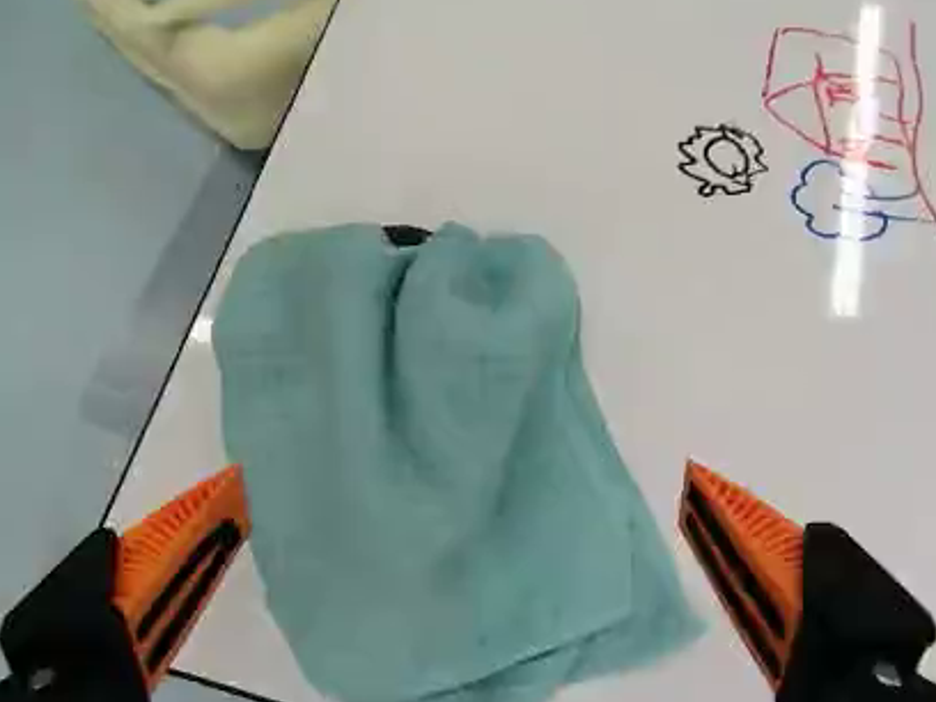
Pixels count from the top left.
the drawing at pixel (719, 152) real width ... 47 mm
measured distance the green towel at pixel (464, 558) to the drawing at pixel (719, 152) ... 264 mm
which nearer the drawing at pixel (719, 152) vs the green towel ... the green towel
